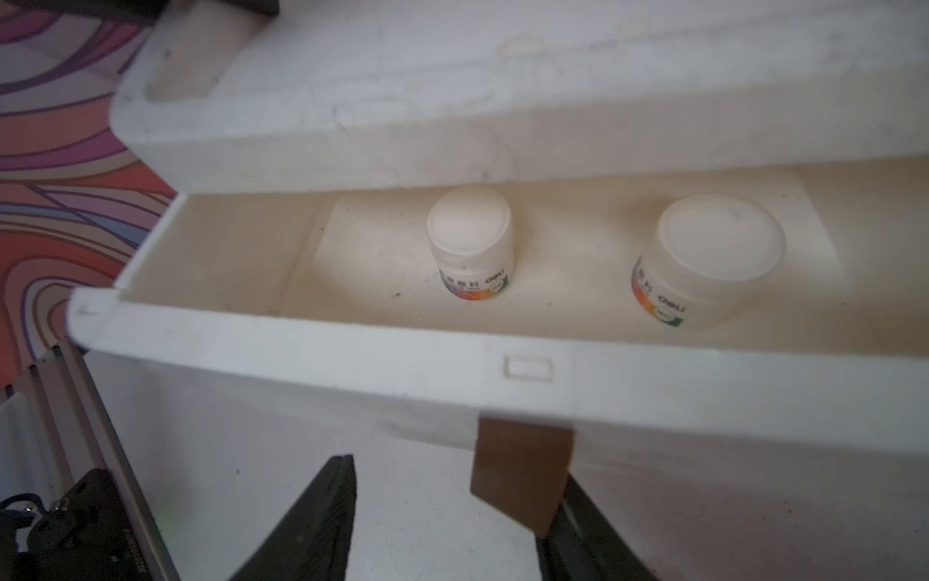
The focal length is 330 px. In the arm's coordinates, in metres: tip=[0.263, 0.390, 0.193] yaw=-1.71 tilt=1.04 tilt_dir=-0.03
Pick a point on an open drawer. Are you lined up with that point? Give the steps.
Open drawer: pixel (352, 361)
Going straight down, the gripper lands at: (493, 500)
Error right in the image ≈ -0.020 m
Error up in the image ≈ 0.020 m
Image right, in the arm's axes = (cos(yaw), sin(yaw)) = (cos(-1.71), sin(-1.71)) = (-0.139, -0.990)
Image up, in the arm's axes = (-sin(yaw), cos(yaw)) = (0.990, -0.139)
Move = error right * image right + error up * image up = -0.020 * (-0.139, -0.990) + 0.020 * (0.990, -0.139) = (0.023, 0.017) m
Target = tip + move = (0.263, 0.390) + (0.023, 0.017) = (0.286, 0.407) m
Distance to move = sqrt(0.023^2 + 0.017^2) = 0.029 m
Lined up (within 0.02 m)? 0.029 >= 0.02, so no
